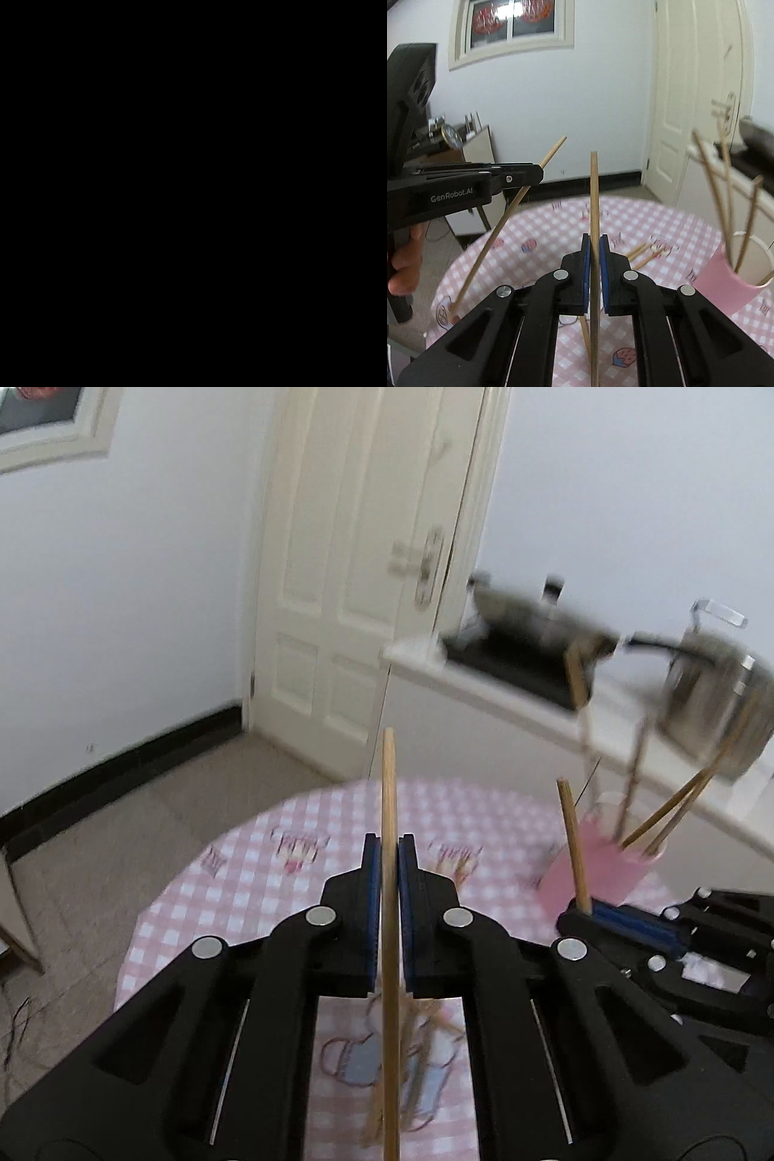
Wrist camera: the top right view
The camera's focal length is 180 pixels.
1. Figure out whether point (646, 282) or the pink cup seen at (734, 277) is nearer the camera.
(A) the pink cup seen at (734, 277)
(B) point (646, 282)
B
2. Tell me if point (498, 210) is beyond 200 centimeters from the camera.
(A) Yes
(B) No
B
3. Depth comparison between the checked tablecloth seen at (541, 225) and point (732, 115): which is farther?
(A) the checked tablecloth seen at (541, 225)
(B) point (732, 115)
B
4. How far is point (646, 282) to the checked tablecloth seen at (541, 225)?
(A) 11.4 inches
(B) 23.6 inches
A
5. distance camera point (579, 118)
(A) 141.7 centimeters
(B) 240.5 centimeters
A
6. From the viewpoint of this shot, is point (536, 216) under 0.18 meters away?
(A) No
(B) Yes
A
